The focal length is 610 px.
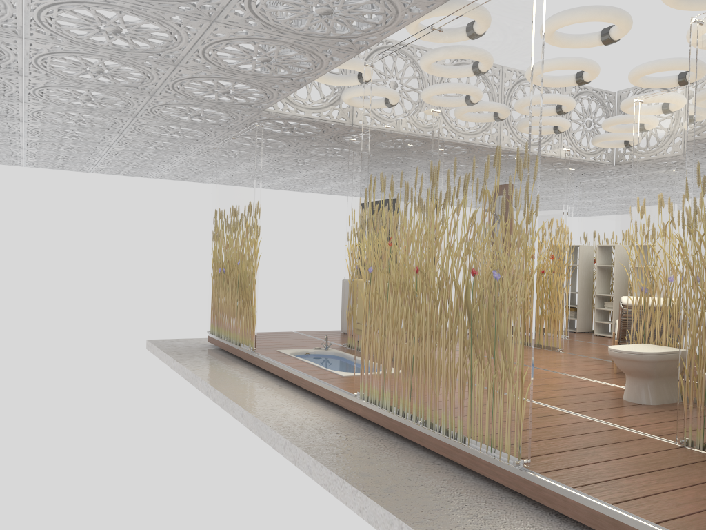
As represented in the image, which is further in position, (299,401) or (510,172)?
(299,401)

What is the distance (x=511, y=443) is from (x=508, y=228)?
1.14 metres

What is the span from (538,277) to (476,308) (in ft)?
16.3

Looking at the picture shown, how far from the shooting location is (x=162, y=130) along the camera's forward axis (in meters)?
8.42

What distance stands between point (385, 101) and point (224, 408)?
9.82 ft

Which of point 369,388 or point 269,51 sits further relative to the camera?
point 269,51

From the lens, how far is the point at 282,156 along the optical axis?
1027cm

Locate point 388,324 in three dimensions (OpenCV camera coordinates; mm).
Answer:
(251, 422, 4327)

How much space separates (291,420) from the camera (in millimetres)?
4657

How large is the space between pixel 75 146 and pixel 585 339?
8.63m

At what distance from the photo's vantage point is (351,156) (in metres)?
7.57

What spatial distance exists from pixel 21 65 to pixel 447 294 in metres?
4.66

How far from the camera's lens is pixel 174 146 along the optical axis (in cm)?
969

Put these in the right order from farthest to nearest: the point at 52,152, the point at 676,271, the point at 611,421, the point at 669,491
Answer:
the point at 52,152 > the point at 676,271 > the point at 611,421 > the point at 669,491

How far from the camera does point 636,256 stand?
5430mm

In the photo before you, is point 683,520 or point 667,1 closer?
point 683,520

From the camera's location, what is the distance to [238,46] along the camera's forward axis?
16.5ft

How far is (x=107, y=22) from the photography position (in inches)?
181

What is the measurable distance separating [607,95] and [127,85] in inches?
299

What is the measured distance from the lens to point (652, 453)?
358cm

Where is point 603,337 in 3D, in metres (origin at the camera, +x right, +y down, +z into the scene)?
(4.00, 1.15, 9.76)

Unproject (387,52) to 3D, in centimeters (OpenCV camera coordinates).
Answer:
(25, -154, 444)

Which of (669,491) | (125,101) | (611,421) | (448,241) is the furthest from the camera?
(125,101)
